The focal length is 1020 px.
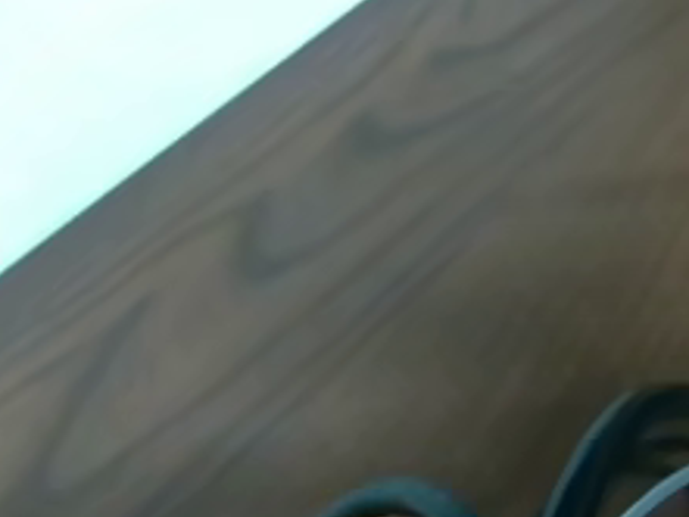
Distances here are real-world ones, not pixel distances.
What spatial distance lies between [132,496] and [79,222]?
156mm

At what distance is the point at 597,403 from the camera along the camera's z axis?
369 millimetres

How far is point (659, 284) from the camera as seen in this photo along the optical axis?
1.334 ft

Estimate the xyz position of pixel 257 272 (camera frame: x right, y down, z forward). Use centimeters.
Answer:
(-3.5, 0.7, 44.4)

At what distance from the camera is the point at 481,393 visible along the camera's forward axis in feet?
1.25

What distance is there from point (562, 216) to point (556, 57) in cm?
12.3

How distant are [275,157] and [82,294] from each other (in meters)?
0.11

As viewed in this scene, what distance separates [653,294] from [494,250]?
0.233 feet

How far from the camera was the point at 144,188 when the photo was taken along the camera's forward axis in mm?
493

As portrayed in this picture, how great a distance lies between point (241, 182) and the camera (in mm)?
489

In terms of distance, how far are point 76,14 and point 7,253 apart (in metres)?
0.11

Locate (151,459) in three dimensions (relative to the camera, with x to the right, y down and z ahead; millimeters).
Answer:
(-69, 74, 380)

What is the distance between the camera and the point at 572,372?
0.38 m

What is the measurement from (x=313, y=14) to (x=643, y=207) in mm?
218

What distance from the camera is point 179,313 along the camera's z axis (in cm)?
43.3

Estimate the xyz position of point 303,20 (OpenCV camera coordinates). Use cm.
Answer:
(-1.8, -12.5, 56.1)

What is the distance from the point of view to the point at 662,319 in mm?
394

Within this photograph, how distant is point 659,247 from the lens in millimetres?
423
